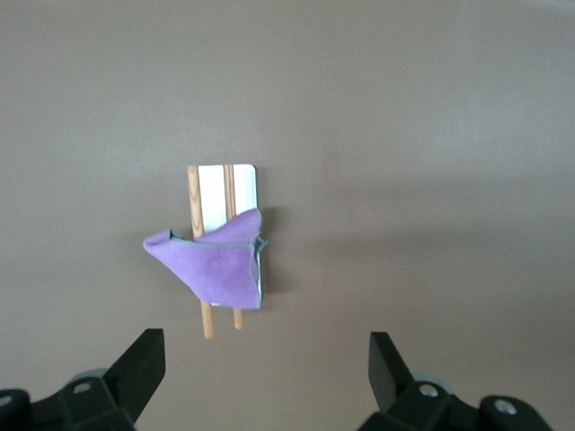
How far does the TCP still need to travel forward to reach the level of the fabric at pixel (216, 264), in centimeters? Around 30.3 cm.
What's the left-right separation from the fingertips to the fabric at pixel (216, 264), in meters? Left: 0.089 m.
